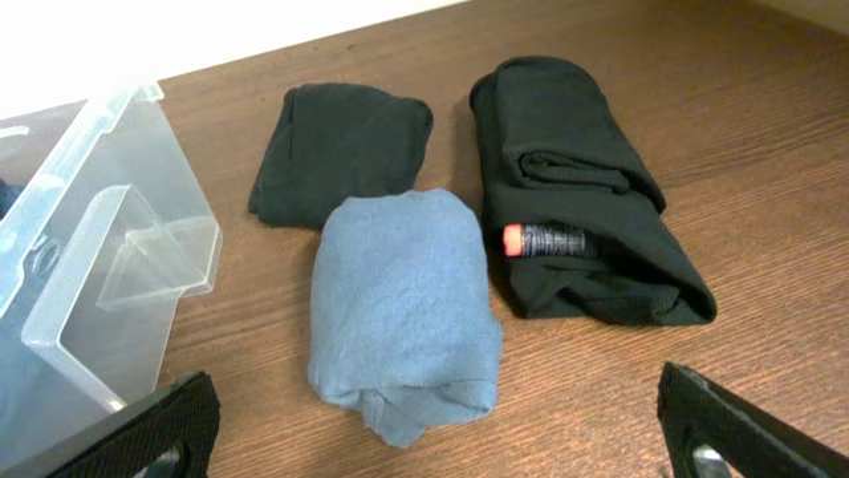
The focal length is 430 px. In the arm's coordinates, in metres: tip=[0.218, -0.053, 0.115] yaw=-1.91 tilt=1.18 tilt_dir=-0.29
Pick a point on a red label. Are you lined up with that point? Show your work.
Red label: at (514, 240)
Where the gripper would land if lowered vertically: below the picture
Offset right in the picture ~ 0.042 m
Offset up in the picture ~ 0.126 m
Picture right, in the arm's axes = (cos(yaw), sin(yaw)) = (cos(-1.91), sin(-1.91)) = (-0.333, -0.943)
Picture up, in the arm's axes = (-sin(yaw), cos(yaw)) = (0.943, -0.333)
Move = offset right * picture right + offset up * picture up = 0.042 * (-0.333, -0.943) + 0.126 * (0.943, -0.333) = (0.105, -0.082) m
Goal = tip + move = (0.218, -0.053) + (0.105, -0.082) = (0.323, -0.135) m
Distance to move = sqrt(0.105**2 + (-0.082)**2) = 0.133 m
Lined up (within 0.02 m)? 0.133 >= 0.02, so no
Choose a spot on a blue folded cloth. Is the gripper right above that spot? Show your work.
Blue folded cloth: at (397, 299)
Where the gripper would land if lowered vertically: below the picture
Offset right in the picture ~ -0.018 m
Offset up in the picture ~ 0.073 m
Picture right, in the arm's axes = (cos(yaw), sin(yaw)) = (cos(-1.91), sin(-1.91)) = (-0.333, -0.943)
Picture up, in the arm's axes = (-sin(yaw), cos(yaw)) = (0.943, -0.333)
Move = offset right * picture right + offset up * picture up = -0.018 * (-0.333, -0.943) + 0.073 * (0.943, -0.333) = (0.075, -0.007) m
Goal = tip + move = (0.218, -0.053) + (0.075, -0.007) = (0.293, -0.060) m
Distance to move = sqrt(0.075**2 + (-0.007)**2) = 0.075 m
Lined up (within 0.02 m)? 0.075 >= 0.02, so no
